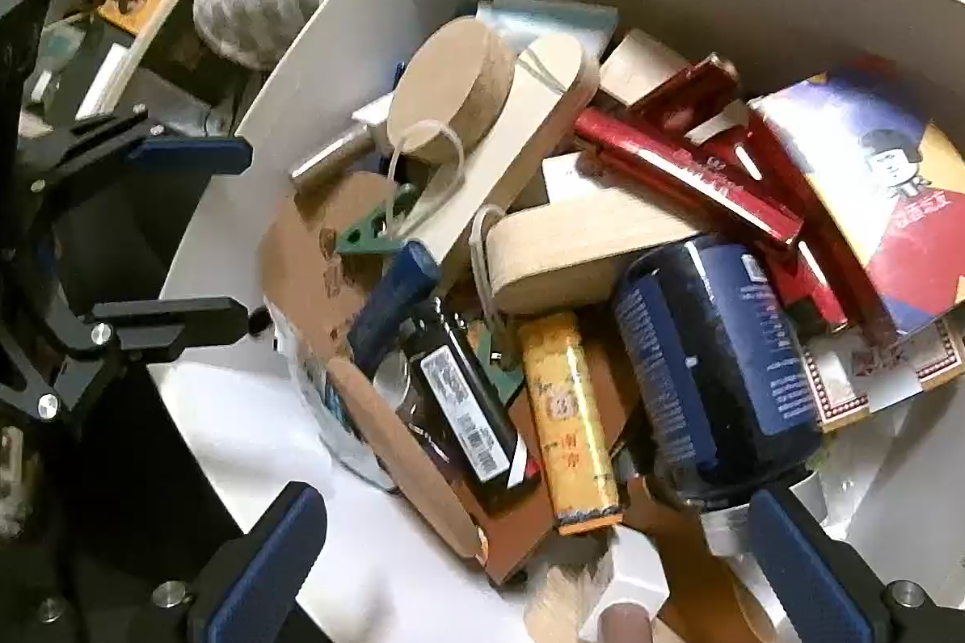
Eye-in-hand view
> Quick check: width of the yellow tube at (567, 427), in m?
0.023 meters
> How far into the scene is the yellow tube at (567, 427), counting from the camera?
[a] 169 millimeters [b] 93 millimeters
[a]
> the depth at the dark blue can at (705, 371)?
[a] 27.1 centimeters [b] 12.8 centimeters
[b]
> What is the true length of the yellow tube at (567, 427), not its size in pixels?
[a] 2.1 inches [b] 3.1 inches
[b]
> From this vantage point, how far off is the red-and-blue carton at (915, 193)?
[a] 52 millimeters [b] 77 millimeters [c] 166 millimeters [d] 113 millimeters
[d]
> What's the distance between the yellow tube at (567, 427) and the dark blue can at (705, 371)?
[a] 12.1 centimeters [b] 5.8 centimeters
[b]
